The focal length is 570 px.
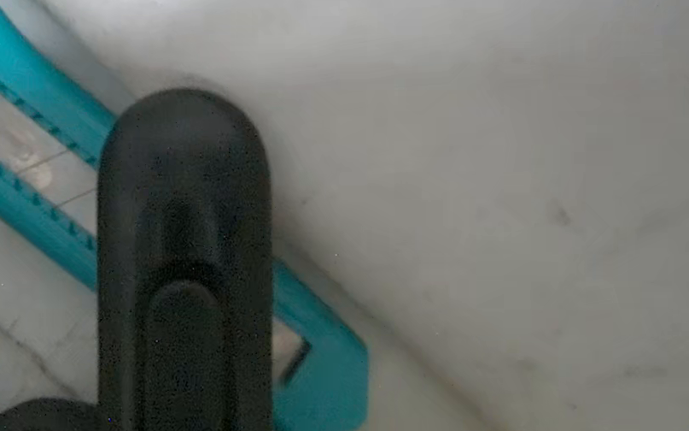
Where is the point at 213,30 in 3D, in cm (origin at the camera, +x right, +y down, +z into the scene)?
(-2.3, -3.0, 9.6)

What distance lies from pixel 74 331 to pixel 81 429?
0.71 inches

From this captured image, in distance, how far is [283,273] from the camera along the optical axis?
0.360 feet

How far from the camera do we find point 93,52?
0.313 ft

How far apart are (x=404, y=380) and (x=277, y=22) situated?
6.8cm

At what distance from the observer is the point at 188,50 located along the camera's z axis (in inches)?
3.77

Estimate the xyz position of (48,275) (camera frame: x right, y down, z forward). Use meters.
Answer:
(-0.058, 0.011, 0.103)

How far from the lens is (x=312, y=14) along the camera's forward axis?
0.098 m

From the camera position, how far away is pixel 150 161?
3.27 inches

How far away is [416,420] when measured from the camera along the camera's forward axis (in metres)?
0.120

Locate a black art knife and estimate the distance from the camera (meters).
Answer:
(183, 267), 0.084 meters

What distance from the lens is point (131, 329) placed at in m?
0.082

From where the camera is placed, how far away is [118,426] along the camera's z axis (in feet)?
0.262
